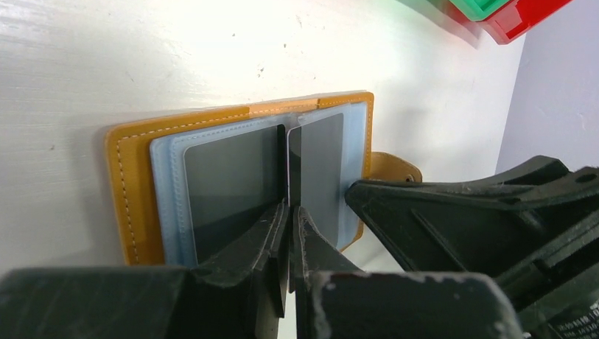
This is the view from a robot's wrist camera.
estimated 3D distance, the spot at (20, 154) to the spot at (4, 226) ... 1.9 centimetres
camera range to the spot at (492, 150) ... 58.2 centimetres
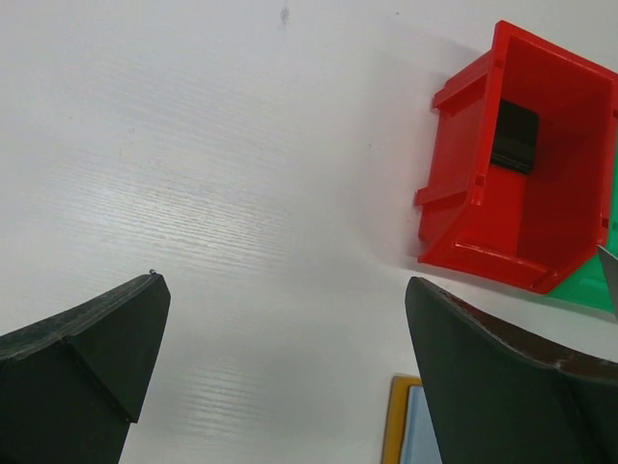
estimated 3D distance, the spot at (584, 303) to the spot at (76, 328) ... 40.2 centimetres
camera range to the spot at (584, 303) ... 36.6 centimetres
